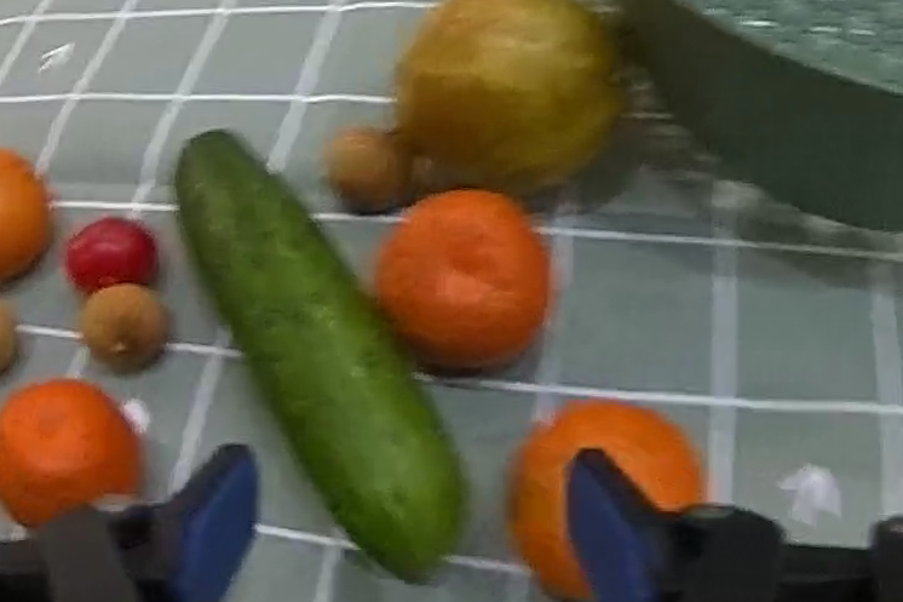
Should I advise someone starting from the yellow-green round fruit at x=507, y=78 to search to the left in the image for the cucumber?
yes
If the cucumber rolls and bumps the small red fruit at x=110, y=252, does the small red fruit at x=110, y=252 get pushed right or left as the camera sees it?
left
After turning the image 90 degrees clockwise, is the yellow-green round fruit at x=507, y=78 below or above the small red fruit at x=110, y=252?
below
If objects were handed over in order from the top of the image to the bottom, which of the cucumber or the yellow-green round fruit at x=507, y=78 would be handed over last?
the cucumber
